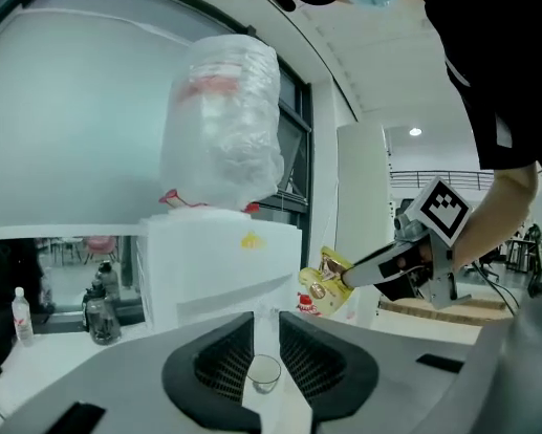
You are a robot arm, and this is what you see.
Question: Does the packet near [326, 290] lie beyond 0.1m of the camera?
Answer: yes

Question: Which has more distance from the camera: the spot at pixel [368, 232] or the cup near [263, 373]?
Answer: The spot at pixel [368, 232] is the more distant one.

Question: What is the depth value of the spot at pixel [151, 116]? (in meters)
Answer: The depth is 0.64m.

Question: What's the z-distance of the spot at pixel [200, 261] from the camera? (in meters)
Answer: Depth: 0.18m.

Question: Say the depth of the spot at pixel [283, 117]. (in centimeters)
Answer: 142cm, roughly.

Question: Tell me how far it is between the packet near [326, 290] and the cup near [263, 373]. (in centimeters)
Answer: They're about 30cm apart.

